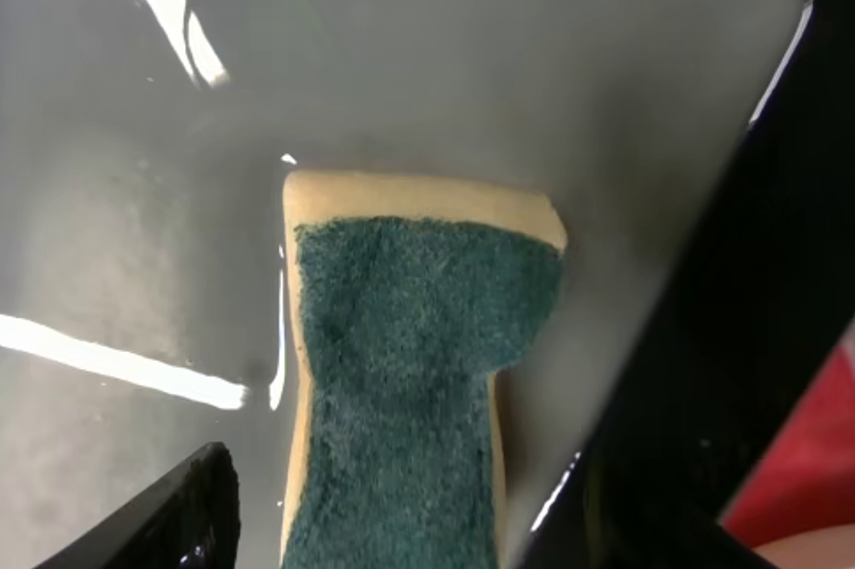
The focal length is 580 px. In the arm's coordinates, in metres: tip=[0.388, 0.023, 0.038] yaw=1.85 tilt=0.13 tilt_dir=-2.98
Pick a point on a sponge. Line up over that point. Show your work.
Sponge: at (424, 253)
Where the gripper would land: (406, 412)
Gap right in the image ≈ 0.003 m
Gap up in the image ≈ 0.033 m
Image right, in the arm's axes = (cos(yaw), sin(yaw)) = (cos(1.85), sin(1.85)) = (-0.276, 0.961)
Image up, in the arm's axes = (-sin(yaw), cos(yaw)) = (-0.961, -0.276)
Move = gap right × image right + gap up × image up = 0.003 × (-0.276, 0.961) + 0.033 × (-0.961, -0.276) = (-0.033, -0.006) m
Goal = tip + move = (0.388, 0.023) + (-0.033, -0.006) = (0.355, 0.017) m
Length of the move = √((-0.033)² + (-0.006)²) = 0.034 m
Lined up to begin with (within 0.02 m)? 0.034 ≥ 0.02, so no
